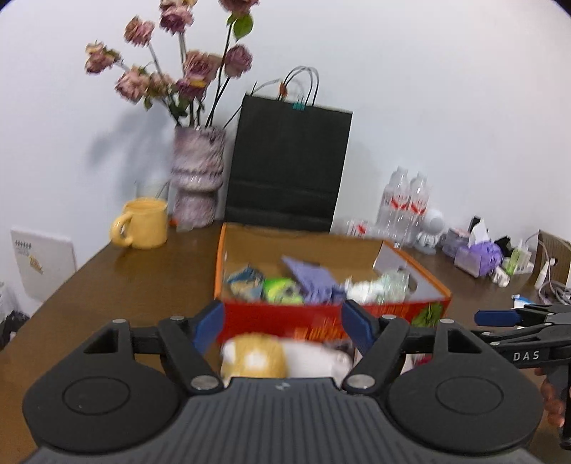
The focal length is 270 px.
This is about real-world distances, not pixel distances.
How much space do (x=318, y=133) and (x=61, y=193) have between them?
0.84 m

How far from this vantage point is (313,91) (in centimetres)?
62.4

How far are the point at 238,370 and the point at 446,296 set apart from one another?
312 millimetres

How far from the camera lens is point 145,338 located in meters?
0.09

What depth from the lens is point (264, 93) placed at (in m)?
0.58

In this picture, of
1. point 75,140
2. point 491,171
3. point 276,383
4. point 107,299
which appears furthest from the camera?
point 491,171

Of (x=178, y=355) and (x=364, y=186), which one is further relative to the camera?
(x=364, y=186)

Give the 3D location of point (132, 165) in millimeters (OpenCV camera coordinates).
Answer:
(-438, -215, 660)

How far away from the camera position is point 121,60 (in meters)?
0.40

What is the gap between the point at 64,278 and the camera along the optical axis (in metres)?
0.76

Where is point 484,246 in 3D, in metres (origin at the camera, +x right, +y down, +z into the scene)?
(0.577, 0.021, 0.613)

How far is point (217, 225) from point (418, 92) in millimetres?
690

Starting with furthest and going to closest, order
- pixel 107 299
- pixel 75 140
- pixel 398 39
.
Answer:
1. pixel 75 140
2. pixel 398 39
3. pixel 107 299

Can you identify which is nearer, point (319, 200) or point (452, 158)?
point (319, 200)

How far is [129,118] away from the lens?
0.61m

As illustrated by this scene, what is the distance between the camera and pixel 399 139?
2.233ft

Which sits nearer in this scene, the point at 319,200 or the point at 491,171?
the point at 319,200

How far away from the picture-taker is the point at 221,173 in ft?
2.03

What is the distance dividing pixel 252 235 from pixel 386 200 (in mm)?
437

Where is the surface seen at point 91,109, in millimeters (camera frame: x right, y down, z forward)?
(-586, -398, 582)

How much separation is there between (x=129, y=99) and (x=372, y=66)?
614mm

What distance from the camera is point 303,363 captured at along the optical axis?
0.23 metres

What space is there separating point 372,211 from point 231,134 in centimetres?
45.6
